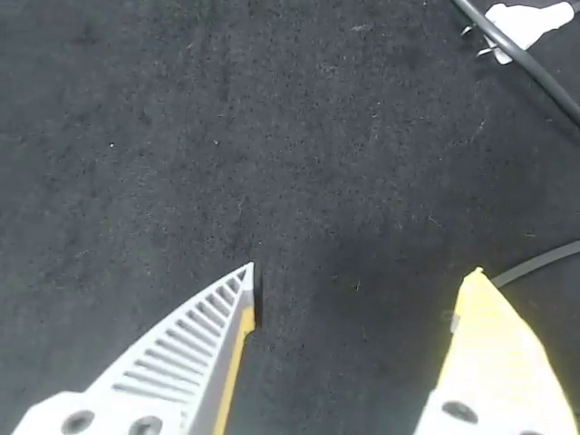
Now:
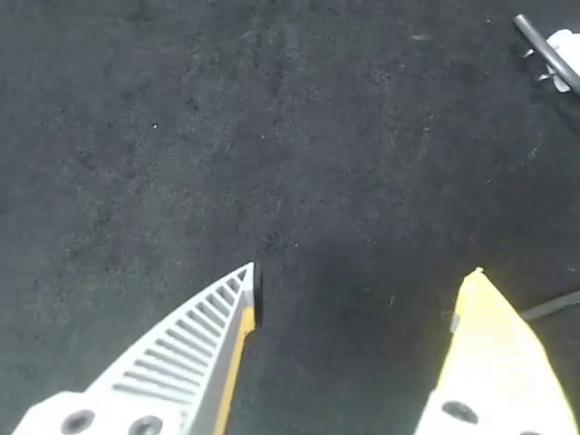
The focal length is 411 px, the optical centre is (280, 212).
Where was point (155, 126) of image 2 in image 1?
[112, 144]
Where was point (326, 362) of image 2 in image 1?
[301, 352]
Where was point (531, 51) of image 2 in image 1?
[468, 28]
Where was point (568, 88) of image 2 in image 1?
[510, 59]
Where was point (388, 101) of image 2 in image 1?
[335, 93]
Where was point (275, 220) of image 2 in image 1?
[237, 221]
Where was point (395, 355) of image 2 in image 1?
[367, 338]
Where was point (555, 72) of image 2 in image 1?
[496, 44]
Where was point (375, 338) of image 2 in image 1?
[346, 323]
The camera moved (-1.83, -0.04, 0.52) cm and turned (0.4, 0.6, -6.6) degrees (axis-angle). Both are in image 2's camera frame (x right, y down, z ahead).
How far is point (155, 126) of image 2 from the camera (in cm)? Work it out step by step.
Same point in image 1: (112, 144)
Lens distortion: small
With the camera's turn undone = (112, 144) rotated by (-0.4, -0.6, 6.6) degrees = (116, 128)
Shift in x = 116 - 155 = -39 px
Pixels from centre = 116 - 280 = -164 px
Depth = (focal length * move right - pixels from centre * move ahead) / shift = (411 * (-1.83) - (-164) * 0.52) / (-39) = (-752.13 - (-85.28)) / (-39) = -666.85 / (-39) = 17.1 cm
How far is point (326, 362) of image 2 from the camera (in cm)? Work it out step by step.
Same point in image 1: (301, 352)
Lens distortion: small
With the camera's turn undone = (301, 352) rotated by (-0.4, -0.6, 6.6) degrees = (280, 356)
Shift in x = 280 - 326 = -46 px
Pixels from centre = 280 - 280 = 0 px
Depth = (focal length * move right - pixels from centre * move ahead) / shift = (411 * (-1.83) - 0 * 0.52) / (-46) = (-752.13 - 0) / (-46) = -752.13 / (-46) = 16.4 cm
